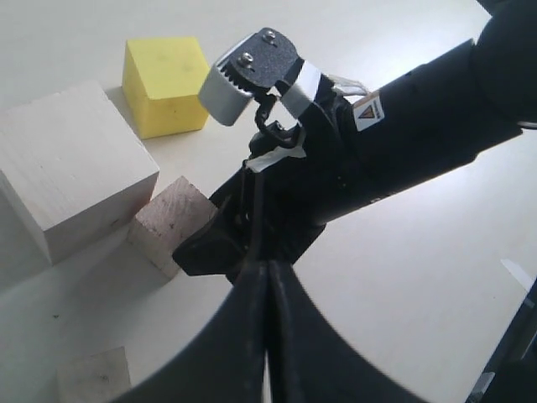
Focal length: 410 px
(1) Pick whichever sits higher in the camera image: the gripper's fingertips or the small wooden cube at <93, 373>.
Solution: the gripper's fingertips
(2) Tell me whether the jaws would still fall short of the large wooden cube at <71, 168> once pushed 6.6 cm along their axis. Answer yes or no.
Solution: yes
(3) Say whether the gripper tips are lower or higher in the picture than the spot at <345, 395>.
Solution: higher
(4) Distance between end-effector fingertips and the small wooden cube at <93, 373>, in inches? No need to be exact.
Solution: 7 in
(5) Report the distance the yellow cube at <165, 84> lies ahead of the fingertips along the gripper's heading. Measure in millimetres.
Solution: 238 mm
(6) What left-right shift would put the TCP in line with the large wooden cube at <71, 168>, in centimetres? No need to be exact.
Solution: left by 12 cm
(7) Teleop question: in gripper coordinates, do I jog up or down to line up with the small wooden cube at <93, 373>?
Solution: down
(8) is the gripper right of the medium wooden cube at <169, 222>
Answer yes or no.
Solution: yes
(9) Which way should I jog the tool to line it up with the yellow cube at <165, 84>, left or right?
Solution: left
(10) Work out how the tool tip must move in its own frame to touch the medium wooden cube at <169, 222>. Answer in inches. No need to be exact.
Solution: left by 3 in, down by 2 in, forward by 6 in
